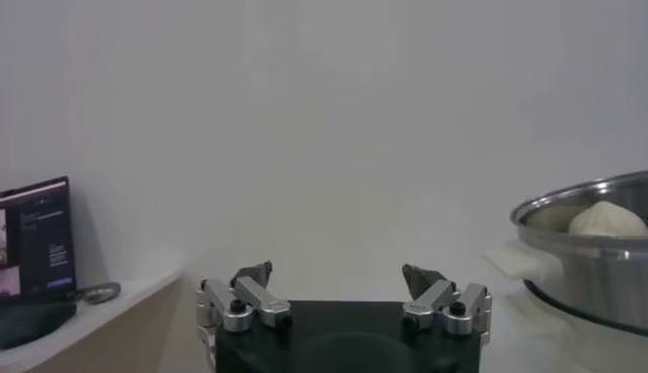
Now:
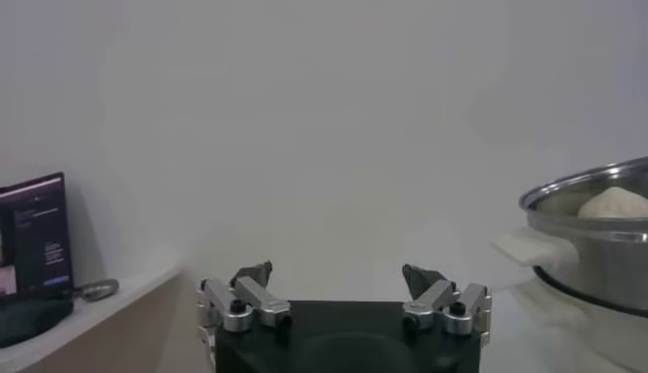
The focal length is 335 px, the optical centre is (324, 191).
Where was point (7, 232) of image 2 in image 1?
[12, 234]
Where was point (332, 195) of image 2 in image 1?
[331, 202]
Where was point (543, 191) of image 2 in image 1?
[534, 204]
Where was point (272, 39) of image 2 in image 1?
[275, 49]
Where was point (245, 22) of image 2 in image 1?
[248, 33]
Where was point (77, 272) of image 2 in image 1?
[80, 274]
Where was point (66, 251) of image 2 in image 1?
[69, 254]
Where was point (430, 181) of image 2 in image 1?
[428, 191]
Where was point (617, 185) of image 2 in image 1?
[605, 200]
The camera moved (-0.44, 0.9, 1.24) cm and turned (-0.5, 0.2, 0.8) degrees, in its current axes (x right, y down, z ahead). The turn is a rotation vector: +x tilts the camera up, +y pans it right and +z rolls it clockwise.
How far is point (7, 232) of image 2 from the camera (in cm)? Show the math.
In image 1: (12, 234)
Lens distortion: small
Without the rotation = (12, 234) rotated by (0.5, -0.2, -0.8) degrees = (11, 236)
Shift in x = 11 − 7 = 4 px, too small to triangulate
Estimated depth ≈ 69.7 cm
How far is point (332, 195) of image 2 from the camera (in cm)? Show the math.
In image 1: (331, 202)
Lens distortion: small
Without the rotation = (331, 202) rotated by (0.5, -0.2, -0.8) degrees = (330, 199)
Shift in y = 199 − 195 = 4 px, too small to triangulate
Estimated depth ≈ 65.9 cm
